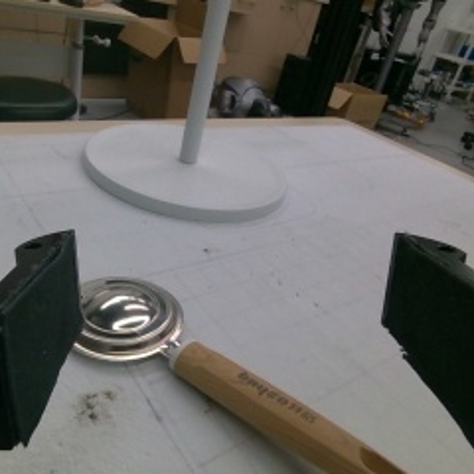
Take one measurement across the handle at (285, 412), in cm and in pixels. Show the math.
Actual size: about 2.0 cm
Edge pixels: (269, 437), (294, 399)
Size in pixels = sqrt((294 - 269)^2 + (437 - 399)^2) = 45 px
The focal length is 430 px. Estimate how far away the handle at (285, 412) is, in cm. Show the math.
Depth = focal length * actual size / size in pixels = 430 * 2.0 / 45 = 19.1 cm
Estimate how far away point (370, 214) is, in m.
0.448
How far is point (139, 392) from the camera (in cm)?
21.3
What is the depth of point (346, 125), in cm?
75.7
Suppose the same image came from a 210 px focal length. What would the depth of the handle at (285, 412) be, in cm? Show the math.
Depth = focal length * actual size / size in pixels = 210 * 2.0 / 45 = 9.3 cm
